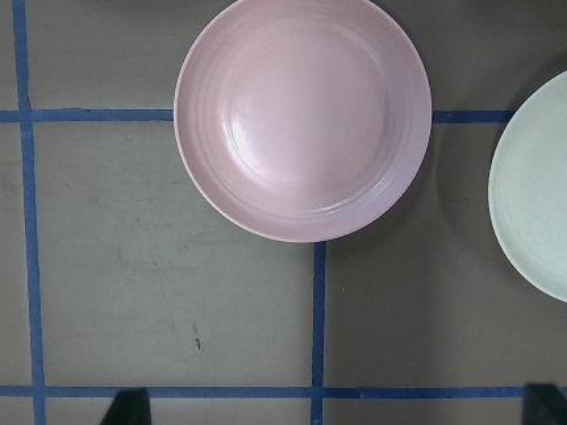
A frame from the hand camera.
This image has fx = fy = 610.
What's the camera depth reading for the spot at (x=342, y=69)? (Unit: m)
Answer: 0.488
Please report the distance between the lens and the spot at (x=366, y=261). (Unit: m)
Answer: 0.520
What is the depth value of the spot at (x=94, y=350)? (Unit: m)
Answer: 0.538
Estimate the real-world distance between the spot at (x=94, y=350) and the spot at (x=412, y=291). (Unit: m)
Answer: 0.280
Estimate depth: the spot at (x=412, y=291). (Unit: m)
Answer: 0.525
How far do you reckon the spot at (x=342, y=69) is from the spot at (x=515, y=148)? (Unit: m)
Answer: 0.152
How far does the camera sit from the spot at (x=45, y=95)? (Unit: m)
Answer: 0.494
